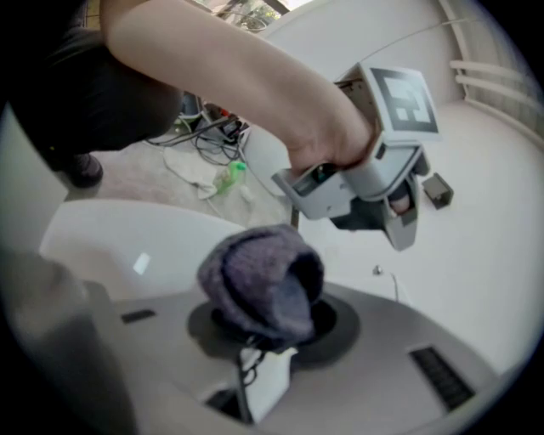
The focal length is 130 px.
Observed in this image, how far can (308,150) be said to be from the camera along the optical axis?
3.69 inches

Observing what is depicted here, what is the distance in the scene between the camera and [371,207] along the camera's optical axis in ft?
0.422

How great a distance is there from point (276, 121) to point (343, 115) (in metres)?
0.046

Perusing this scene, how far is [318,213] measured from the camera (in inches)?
4.57

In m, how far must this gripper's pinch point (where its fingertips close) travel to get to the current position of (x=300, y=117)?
0.127

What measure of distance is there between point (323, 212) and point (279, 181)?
50 mm

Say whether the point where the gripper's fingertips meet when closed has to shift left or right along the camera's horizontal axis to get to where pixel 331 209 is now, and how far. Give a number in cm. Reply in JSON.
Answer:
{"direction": "right", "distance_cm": 6.0}

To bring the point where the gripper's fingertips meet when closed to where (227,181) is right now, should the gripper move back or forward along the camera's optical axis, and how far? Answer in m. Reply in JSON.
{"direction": "forward", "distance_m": 0.431}

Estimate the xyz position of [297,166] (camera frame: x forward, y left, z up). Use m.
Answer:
(0.106, -0.022, 0.043)

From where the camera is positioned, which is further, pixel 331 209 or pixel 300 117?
pixel 331 209

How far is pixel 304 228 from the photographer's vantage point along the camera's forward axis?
0.933 metres

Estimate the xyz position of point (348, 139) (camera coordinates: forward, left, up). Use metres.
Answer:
(0.073, -0.051, 0.052)

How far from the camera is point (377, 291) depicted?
0.253 meters

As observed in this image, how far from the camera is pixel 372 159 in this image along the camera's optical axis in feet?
0.219

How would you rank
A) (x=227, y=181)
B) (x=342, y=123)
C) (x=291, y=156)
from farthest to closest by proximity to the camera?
(x=227, y=181)
(x=291, y=156)
(x=342, y=123)

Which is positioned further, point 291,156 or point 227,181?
point 227,181

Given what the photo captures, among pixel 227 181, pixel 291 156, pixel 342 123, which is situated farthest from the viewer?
pixel 227 181

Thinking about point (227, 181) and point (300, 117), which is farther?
point (227, 181)

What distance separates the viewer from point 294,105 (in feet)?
0.223

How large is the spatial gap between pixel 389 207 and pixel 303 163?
0.091 m

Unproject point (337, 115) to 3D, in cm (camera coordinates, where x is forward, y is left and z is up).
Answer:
(6.5, -4.2, 6.5)

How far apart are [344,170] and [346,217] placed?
0.270 feet

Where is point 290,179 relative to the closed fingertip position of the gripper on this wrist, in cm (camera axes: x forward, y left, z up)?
(0.7, -2.3, 8.6)

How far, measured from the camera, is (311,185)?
11.0 cm

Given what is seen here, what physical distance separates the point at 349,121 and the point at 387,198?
0.075m

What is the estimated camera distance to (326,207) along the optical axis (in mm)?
111

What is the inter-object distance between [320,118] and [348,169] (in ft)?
0.136
